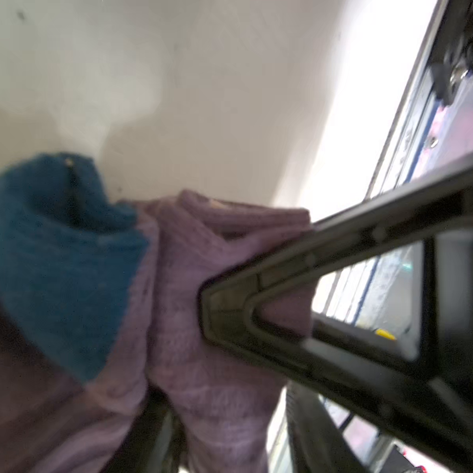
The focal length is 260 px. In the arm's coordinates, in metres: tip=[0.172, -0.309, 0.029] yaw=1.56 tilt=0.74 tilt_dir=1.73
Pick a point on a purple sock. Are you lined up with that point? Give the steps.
Purple sock: pixel (206, 263)
Spot straight below the gripper: (234, 388)
Gap right in the image ≈ -0.010 m
Gap up in the image ≈ 0.048 m
Image right, in the arm's axes = (cos(yaw), sin(yaw)) = (cos(1.56), sin(1.56)) = (0.011, 1.000)
Image up, in the arm's axes = (-sin(yaw), cos(yaw)) = (-1.000, 0.011)
Move = gap right × image right + gap up × image up = -0.010 × (0.011, 1.000) + 0.048 × (-1.000, 0.011) = (-0.048, -0.009) m
New position = tip + move = (0.172, -0.309) + (-0.048, -0.009) = (0.124, -0.318) m
Length of the move = √((-0.048)² + (-0.009)²) = 0.049 m
Lined up (within 0.02 m)? 0.049 ≥ 0.02, so no
